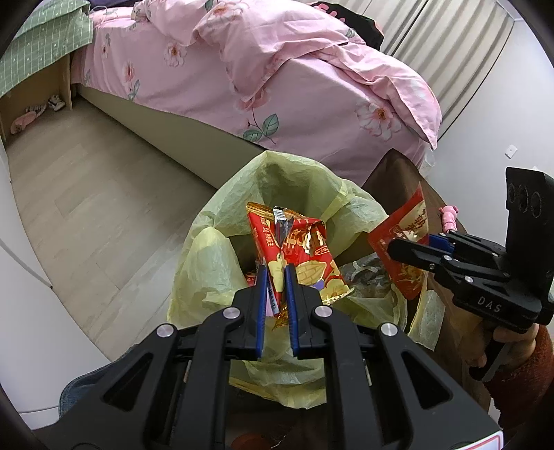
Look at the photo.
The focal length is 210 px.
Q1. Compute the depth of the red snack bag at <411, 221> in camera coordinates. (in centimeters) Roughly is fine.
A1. Roughly 14 cm.

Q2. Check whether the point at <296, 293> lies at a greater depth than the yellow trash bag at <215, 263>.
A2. No.

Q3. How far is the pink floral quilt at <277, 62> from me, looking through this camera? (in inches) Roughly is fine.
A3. Roughly 15 in.

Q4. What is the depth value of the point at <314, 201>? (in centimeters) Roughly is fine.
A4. Roughly 24 cm.

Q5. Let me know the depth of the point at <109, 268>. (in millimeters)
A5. Roughly 502 mm.

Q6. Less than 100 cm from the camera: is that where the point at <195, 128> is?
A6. Yes.

